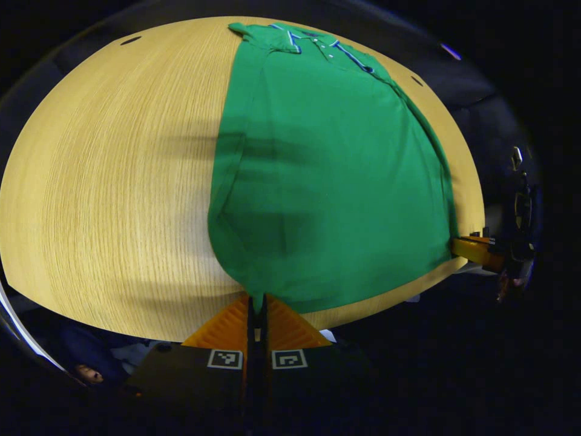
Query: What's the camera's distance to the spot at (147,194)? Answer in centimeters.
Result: About 11.6 cm.
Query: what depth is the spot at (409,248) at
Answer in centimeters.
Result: Estimated at 20.0 cm.
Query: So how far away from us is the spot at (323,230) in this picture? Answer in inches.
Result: I'd estimate 6.4 in.
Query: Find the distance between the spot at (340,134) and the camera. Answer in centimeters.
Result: Somewhere near 17.8 cm.
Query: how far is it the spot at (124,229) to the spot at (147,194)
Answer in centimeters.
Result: Close to 3.7 cm.
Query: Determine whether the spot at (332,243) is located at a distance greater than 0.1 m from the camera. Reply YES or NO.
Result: YES
